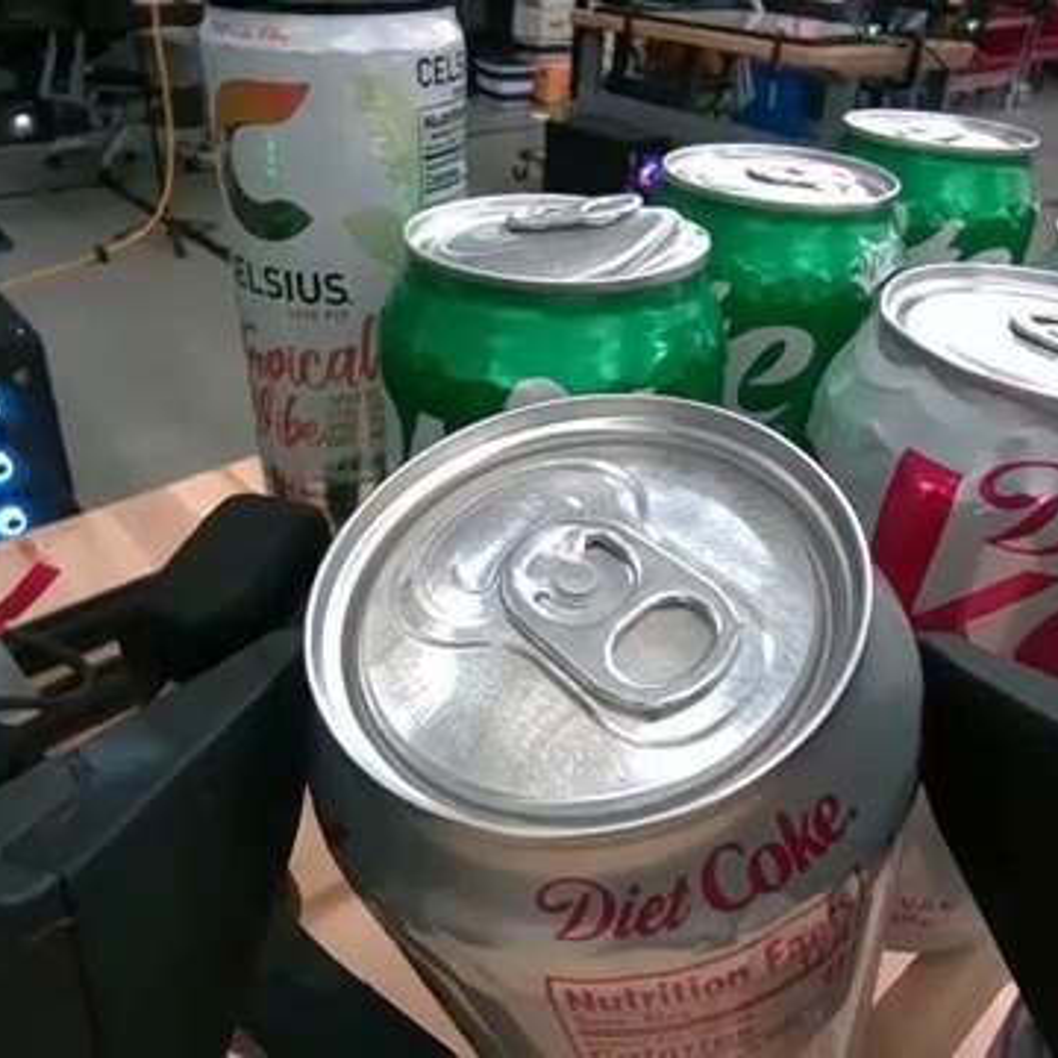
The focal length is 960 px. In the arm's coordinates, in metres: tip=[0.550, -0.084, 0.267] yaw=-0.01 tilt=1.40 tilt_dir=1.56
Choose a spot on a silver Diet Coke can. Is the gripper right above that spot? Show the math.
Silver Diet Coke can: pixel (609, 733)
Going straight down, the gripper lands at: (635, 682)
Gap right in the image ≈ -0.004 m
Gap up in the image ≈ -0.020 m
Image right, in the arm's axes = (cos(yaw), sin(yaw)) = (cos(-0.01), sin(-0.01)) = (1.000, -0.010)
Image up, in the arm's axes = (-sin(yaw), cos(yaw)) = (0.010, 1.000)
Move = gap right * image right + gap up * image up = -0.004 * (1.000, -0.010) + (-0.020) * (0.010, 1.000) = (-0.004, -0.020) m
Goal = tip + move = (0.550, -0.084) + (-0.004, -0.020) = (0.546, -0.104) m
Distance to move = sqrt((-0.004)^2 + (-0.020)^2) = 0.02040 m
Lined up (within 0.02 m)? 0.02040 >= 0.02, so no
